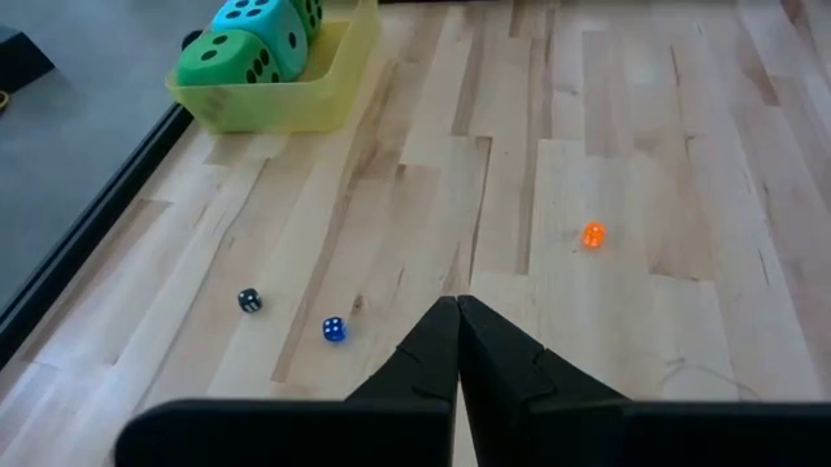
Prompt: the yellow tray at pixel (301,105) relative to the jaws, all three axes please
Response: Approximately 13.1 cm to the left, 3.6 cm up and 35.2 cm forward.

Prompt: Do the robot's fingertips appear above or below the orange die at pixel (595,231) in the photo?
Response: In the photo, the robot's fingertips are below the orange die at pixel (595,231).

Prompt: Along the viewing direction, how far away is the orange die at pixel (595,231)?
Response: The camera is 32.6 cm from the orange die at pixel (595,231).

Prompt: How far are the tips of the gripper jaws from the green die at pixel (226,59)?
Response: 41.7 cm, roughly.

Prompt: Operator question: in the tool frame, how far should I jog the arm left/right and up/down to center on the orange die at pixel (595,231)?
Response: To center the orange die at pixel (595,231) on the tool axis, the gripper moves 12.6 cm to the right and 5.2 cm down.

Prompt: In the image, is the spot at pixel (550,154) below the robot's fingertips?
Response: No.

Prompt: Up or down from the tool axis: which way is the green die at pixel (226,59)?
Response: In the gripper frame, the vertical direction toward the green die at pixel (226,59) is up.

